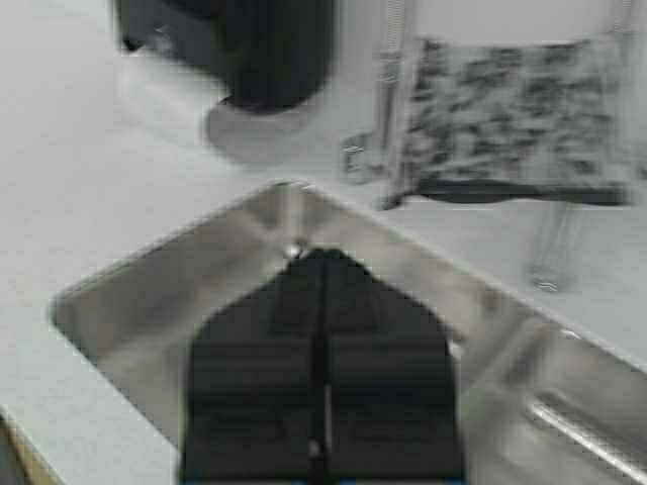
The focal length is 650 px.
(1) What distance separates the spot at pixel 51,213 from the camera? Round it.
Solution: 30 inches.
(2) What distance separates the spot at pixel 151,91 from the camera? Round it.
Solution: 33 inches.
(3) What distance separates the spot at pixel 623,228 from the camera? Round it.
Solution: 29 inches.
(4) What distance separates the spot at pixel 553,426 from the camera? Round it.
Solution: 27 inches.
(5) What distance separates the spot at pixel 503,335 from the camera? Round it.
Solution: 26 inches.
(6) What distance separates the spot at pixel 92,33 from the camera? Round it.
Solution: 46 inches.
